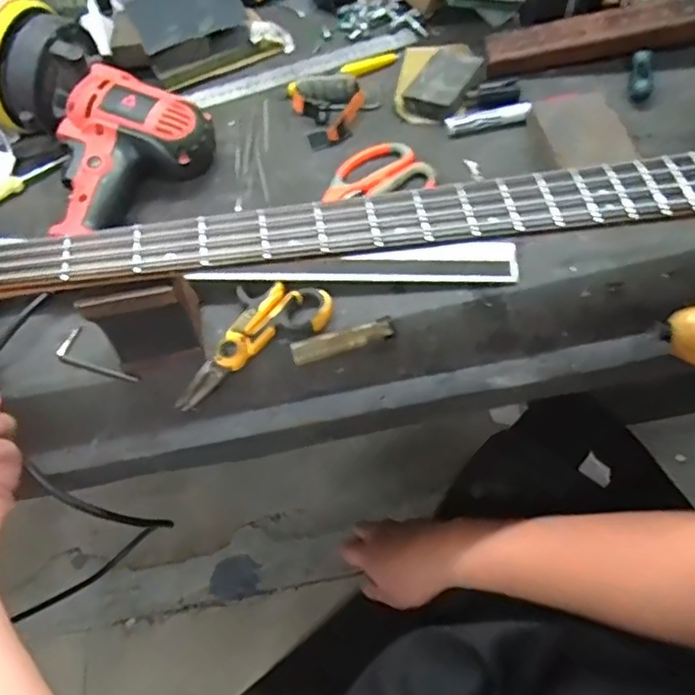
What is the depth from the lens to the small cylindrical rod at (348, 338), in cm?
46.2
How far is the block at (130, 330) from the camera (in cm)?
44.2
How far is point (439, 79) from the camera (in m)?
0.604
